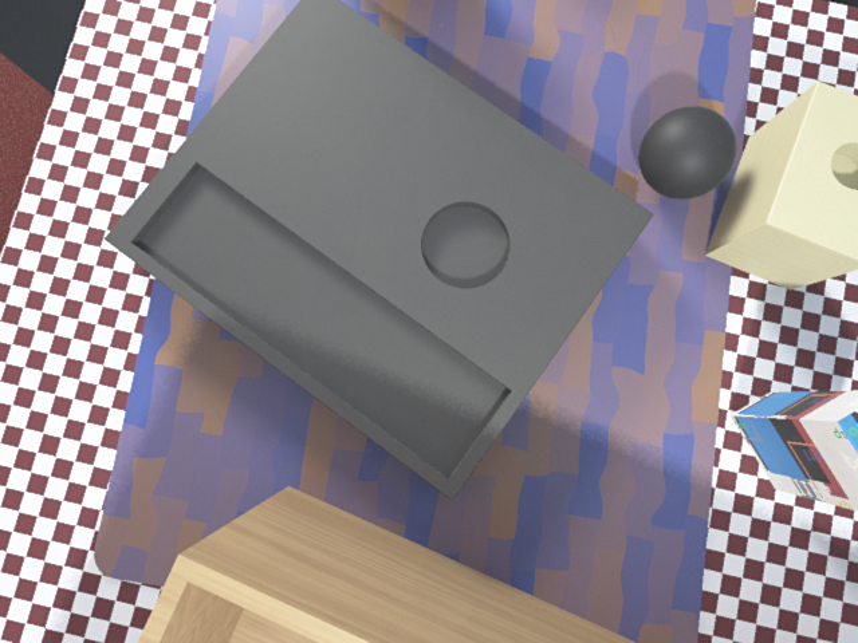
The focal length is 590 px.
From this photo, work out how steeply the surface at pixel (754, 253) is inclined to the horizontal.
90 deg.
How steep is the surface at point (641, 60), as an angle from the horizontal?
0 deg.
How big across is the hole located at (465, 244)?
41 mm.
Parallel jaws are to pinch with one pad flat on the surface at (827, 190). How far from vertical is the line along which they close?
0 deg.
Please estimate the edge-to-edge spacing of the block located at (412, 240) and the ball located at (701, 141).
16 mm.
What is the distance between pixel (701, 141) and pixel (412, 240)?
135 mm.
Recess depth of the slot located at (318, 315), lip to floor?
6 mm.
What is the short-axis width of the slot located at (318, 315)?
48 mm.
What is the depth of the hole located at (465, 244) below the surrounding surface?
7 mm.
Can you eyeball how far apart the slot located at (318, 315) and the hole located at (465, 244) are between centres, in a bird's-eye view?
74 mm.
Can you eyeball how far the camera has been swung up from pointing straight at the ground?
7 deg.
